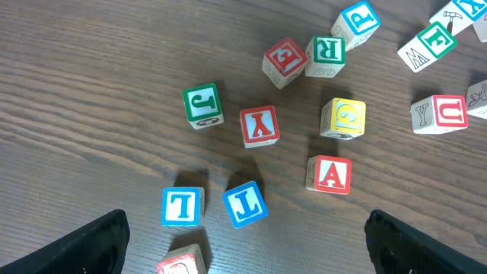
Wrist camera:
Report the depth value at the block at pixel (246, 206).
20.1 centimeters
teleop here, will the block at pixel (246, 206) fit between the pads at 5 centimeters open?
yes
